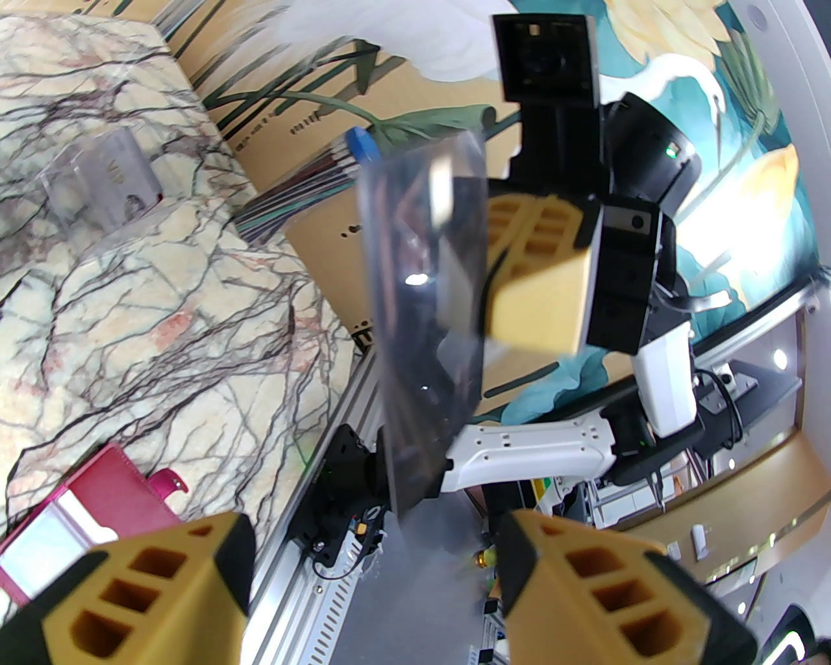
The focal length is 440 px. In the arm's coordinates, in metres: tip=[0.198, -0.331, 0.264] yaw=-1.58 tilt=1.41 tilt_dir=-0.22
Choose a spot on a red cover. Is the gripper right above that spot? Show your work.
Red cover: at (125, 502)
Where the gripper would land: (58, 560)
Gap right in the image ≈ 0.040 m
Gap up in the image ≈ 0.068 m
Image right, in the arm's axes = (cos(yaw), sin(yaw)) = (cos(-1.58), sin(-1.58)) = (-0.009, -1.000)
Image up, in the arm's axes = (-sin(yaw), cos(yaw)) = (1.000, -0.009)
Move = gap right · image right + gap up · image up = 0.040 · (-0.009, -1.000) + 0.068 · (1.000, -0.009) = (0.068, -0.041) m
Target = tip + move = (0.198, -0.331) + (0.068, -0.041) = (0.266, -0.372) m
Length of the move = √(0.068² + (-0.041)²) = 0.079 m
Lined up (within 0.02 m)? 0.079 ≥ 0.02, so no
